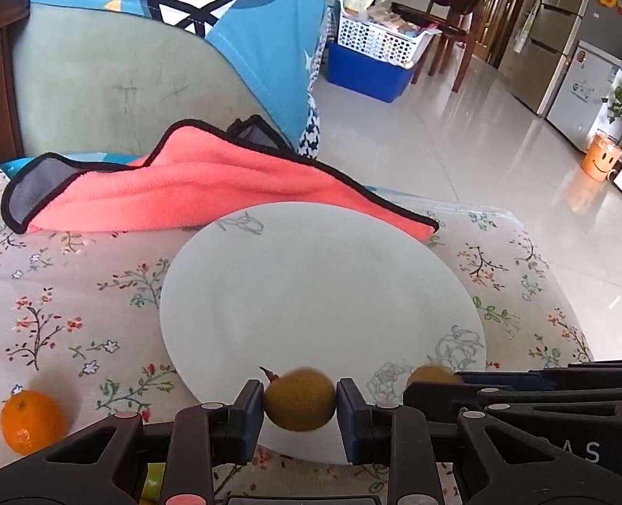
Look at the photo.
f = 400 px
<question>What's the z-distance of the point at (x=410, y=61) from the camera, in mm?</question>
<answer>Somewhere near 1516 millimeters.</answer>
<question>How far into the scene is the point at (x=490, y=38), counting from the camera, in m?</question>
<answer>Close to 3.731 meters.</answer>
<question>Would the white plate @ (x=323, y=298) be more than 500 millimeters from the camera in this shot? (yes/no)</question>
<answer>no</answer>
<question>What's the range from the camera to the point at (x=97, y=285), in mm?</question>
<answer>It's about 229 millimeters away.</answer>
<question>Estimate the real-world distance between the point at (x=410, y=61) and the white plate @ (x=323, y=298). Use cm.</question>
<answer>About 158.0 centimeters.</answer>
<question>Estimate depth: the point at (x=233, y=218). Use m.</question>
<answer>Roughly 0.283 meters from the viewpoint.</answer>
